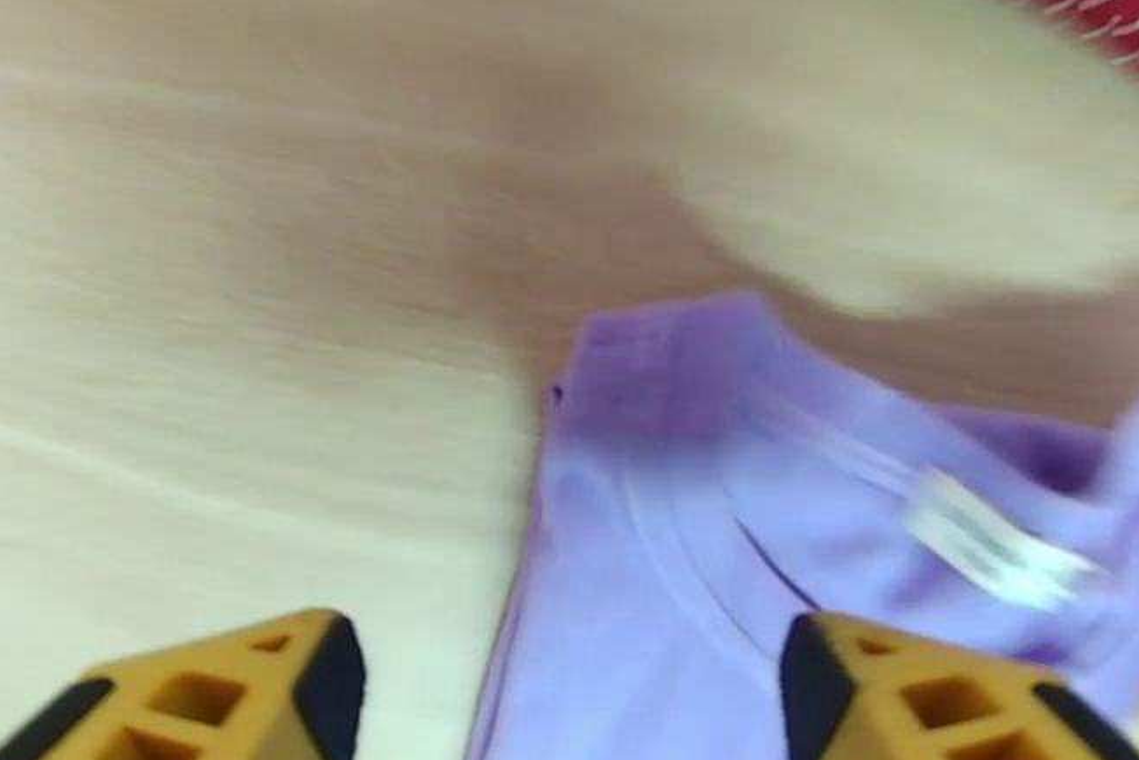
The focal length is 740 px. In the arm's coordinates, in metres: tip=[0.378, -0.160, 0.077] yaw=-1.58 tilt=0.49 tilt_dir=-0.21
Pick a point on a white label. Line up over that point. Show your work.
White label: at (1003, 559)
Where the gripper would land: (539, 513)
Offset right in the picture ≈ 0.116 m
Offset up in the picture ≈ -0.018 m
Picture right, in the arm's axes = (cos(yaw), sin(yaw)) = (cos(-1.58), sin(-1.58)) = (-0.009, -1.000)
Picture up, in the arm's axes = (-sin(yaw), cos(yaw)) = (1.000, -0.009)
Move = offset right × picture right + offset up × picture up = 0.116 × (-0.009, -1.000) + (-0.018) × (1.000, -0.009) = (-0.019, -0.116) m
Goal = tip + move = (0.378, -0.160) + (-0.019, -0.116) = (0.359, -0.276) m
Distance to move = √((-0.019)² + (-0.116)²) = 0.118 m
Lined up before moving (within 0.02 m)? 0.118 ≥ 0.02, so no
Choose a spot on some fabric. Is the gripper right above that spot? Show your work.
Fabric: at (727, 479)
Where the gripper would land: (539, 513)
Offset right in the picture ≈ 0.043 m
Offset up in the picture ≈ 0.006 m
Picture right, in the arm's axes = (cos(yaw), sin(yaw)) = (cos(-1.58), sin(-1.58)) = (-0.009, -1.000)
Picture up, in the arm's axes = (-sin(yaw), cos(yaw)) = (1.000, -0.009)
Move = offset right × picture right + offset up × picture up = 0.043 × (-0.009, -1.000) + 0.006 × (1.000, -0.009) = (0.006, -0.043) m
Goal = tip + move = (0.378, -0.160) + (0.006, -0.043) = (0.384, -0.203) m
Distance to move = √(0.006² + (-0.043)²) = 0.043 m
Lined up (within 0.02 m)? 0.043 ≥ 0.02, so no
